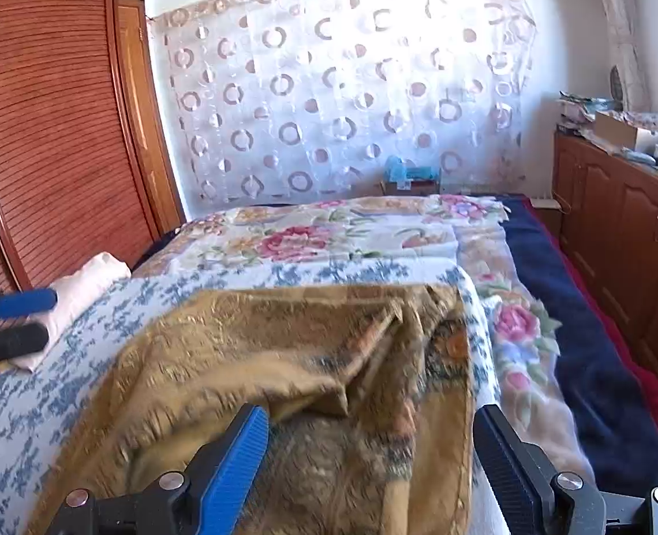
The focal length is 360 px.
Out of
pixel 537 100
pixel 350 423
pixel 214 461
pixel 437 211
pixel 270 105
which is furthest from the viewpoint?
pixel 270 105

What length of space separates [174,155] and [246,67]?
76.9 centimetres

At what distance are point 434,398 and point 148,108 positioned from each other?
2.45m

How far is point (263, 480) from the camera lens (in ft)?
0.57

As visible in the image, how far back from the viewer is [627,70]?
1.14 m

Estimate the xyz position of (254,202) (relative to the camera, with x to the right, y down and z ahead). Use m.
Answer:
(-0.483, -0.426, 2.297)

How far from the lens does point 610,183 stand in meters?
1.19

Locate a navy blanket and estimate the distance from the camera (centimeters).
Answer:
[574, 329], 61.6 centimeters

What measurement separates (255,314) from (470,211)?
3.668ft

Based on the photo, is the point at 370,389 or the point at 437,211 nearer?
the point at 370,389

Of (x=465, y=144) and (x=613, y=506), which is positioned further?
(x=465, y=144)

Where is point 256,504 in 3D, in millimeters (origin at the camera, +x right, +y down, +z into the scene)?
(-43, 123, 160)

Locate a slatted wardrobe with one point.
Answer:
(26, 127)

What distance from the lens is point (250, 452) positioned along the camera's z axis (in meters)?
0.09

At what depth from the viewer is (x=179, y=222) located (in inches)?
93.81

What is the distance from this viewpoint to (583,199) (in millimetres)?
1459

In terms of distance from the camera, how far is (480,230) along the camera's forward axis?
107.8cm

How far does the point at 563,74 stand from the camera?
5.017 ft

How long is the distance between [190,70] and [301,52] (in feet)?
2.34
